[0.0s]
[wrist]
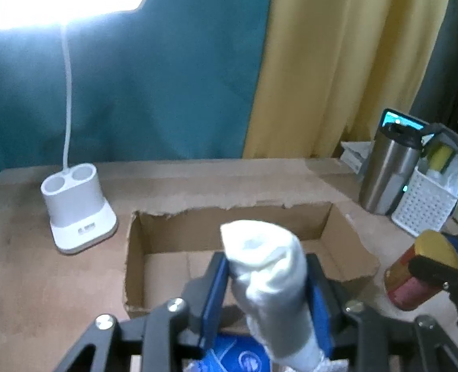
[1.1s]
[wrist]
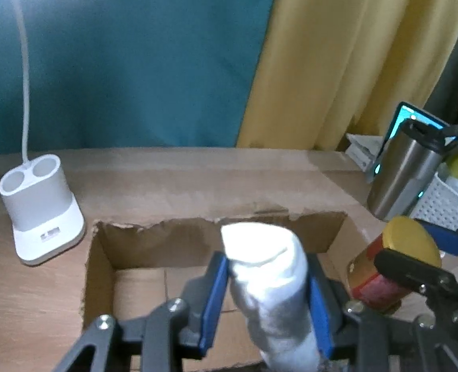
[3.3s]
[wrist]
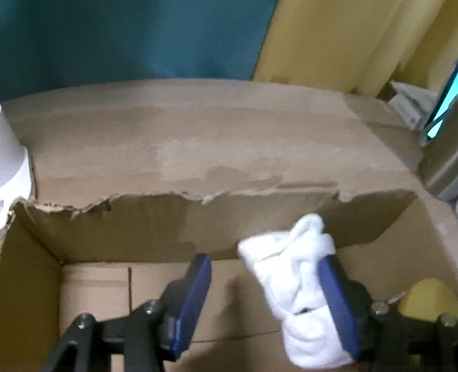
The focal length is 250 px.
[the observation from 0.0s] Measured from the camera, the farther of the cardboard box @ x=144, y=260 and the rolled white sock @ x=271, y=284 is the cardboard box.
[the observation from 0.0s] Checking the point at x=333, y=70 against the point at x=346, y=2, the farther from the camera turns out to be the point at x=333, y=70.
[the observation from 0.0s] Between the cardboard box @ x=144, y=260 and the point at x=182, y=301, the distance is 22.2 cm.
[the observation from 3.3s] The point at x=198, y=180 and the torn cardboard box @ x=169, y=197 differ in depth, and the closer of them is the torn cardboard box @ x=169, y=197.
